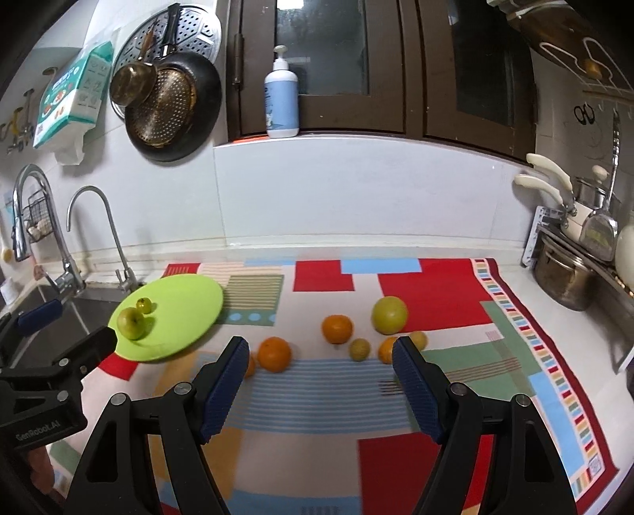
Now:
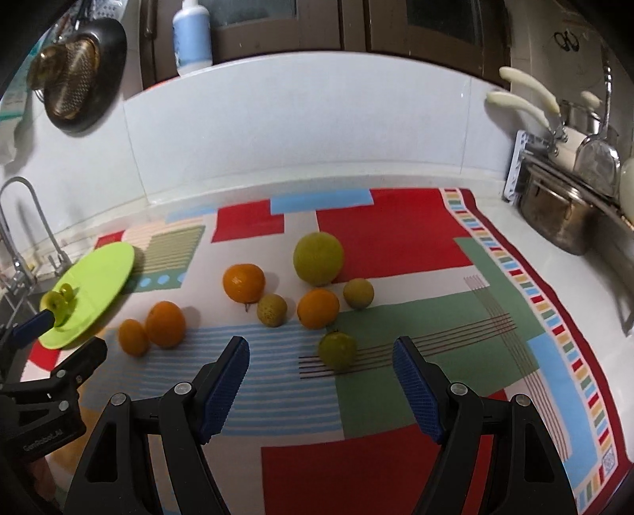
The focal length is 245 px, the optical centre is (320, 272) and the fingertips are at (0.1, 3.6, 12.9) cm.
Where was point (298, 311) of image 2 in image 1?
[379, 352]
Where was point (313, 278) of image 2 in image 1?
[386, 329]
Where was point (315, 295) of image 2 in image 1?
[392, 341]
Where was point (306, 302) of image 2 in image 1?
[384, 346]
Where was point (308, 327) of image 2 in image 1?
[385, 362]
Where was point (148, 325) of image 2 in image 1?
[260, 353]
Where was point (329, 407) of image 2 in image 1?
[401, 413]
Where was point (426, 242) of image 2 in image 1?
[460, 305]
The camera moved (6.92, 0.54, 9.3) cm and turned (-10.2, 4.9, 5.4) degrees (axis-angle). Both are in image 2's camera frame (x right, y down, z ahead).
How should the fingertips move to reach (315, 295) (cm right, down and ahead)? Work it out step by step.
Match in image 1: (392, 341)
Lens distortion: too large to triangulate
Depth by eye ≈ 19.2 cm
Right of the camera = (x - centre x) × depth / focal length = (315 - 320) × 19.2 / 245 = -0.4 cm
Down from the camera = (y - centre y) × depth / focal length = (295 - 272) × 19.2 / 245 = 1.8 cm
From the fingertips = (right, down, depth) - fingertips = (-0.4, 1.8, 19.2) - (0.1, 3.6, 12.9) = (-0.5, -1.8, 6.3) cm
Would closing now pinch that exact spot? no
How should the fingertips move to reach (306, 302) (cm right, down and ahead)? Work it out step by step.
Match in image 1: (384, 346)
Lens distortion: too large to triangulate
Depth by eye ≈ 19.2 cm
Right of the camera = (x - centre x) × depth / focal length = (306 - 320) × 19.2 / 245 = -1.1 cm
Down from the camera = (y - centre y) × depth / focal length = (302 - 272) × 19.2 / 245 = 2.4 cm
From the fingertips = (right, down, depth) - fingertips = (-1.1, 2.4, 19.2) - (0.1, 3.6, 12.9) = (-1.2, -1.2, 6.3) cm
Would closing now pinch that exact spot? no
